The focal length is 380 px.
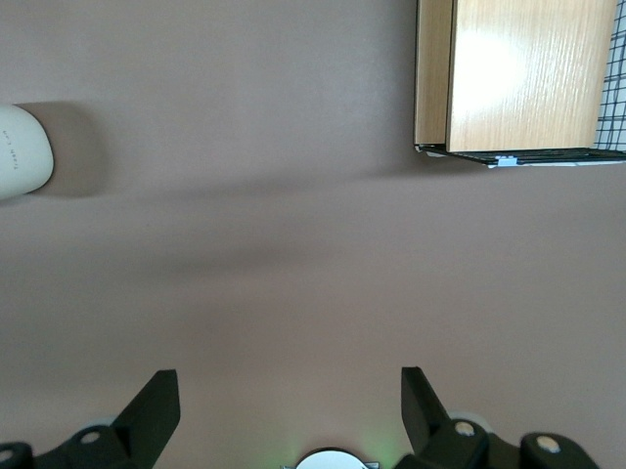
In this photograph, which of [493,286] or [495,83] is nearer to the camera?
[495,83]

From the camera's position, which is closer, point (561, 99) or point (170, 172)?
point (561, 99)

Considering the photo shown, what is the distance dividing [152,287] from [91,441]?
55.8 cm

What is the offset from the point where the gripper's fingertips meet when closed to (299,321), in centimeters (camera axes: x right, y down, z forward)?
(-2.0, 9.1, 47.1)

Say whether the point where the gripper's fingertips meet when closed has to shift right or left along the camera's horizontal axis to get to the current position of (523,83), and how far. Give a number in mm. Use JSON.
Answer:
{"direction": "right", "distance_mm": 217}

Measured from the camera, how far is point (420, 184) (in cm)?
56.4

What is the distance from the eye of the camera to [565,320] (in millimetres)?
629

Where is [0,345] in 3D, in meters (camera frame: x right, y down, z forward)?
(-0.538, 0.187, 0.634)

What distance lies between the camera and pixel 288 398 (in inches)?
26.29

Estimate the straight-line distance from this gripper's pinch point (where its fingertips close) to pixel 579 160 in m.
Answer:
0.320

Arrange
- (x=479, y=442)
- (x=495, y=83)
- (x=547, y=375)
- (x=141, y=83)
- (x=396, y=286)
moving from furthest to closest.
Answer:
(x=547, y=375) → (x=396, y=286) → (x=141, y=83) → (x=495, y=83) → (x=479, y=442)

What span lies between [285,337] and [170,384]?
1.694 ft

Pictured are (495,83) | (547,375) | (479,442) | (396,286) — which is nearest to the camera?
(479,442)

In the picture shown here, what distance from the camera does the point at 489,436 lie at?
93 mm

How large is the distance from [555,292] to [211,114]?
0.608 m

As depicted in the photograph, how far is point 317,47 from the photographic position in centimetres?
51.1

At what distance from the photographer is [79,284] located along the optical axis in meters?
0.605

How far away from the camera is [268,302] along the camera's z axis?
2.020 feet

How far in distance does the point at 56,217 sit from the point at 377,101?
51.4 cm

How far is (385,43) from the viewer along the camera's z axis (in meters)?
0.510

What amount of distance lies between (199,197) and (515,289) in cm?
52.5

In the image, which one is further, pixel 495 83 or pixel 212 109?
pixel 212 109

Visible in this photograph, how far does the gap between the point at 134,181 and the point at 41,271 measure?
0.727 ft

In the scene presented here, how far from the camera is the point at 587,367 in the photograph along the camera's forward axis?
0.655 metres

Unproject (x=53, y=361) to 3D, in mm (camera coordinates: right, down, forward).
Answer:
(-456, 218, 644)

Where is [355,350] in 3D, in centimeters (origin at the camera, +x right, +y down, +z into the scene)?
(6.5, 19.7, 64.2)

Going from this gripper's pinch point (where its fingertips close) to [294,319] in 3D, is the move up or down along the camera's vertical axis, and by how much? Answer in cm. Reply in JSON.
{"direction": "down", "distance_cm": 8.6}
